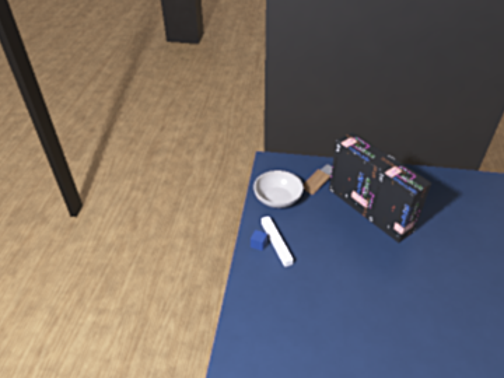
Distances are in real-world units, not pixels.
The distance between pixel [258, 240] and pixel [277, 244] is 5 cm.
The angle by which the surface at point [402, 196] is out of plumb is 1°.
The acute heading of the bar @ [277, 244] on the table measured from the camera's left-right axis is 69°.
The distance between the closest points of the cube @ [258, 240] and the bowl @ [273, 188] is 10 cm.
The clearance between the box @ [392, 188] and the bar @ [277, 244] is 22 cm.
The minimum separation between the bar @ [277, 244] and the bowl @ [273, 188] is 3 cm.
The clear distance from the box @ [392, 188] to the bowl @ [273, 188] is 8 cm.
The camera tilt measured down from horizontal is 43°.
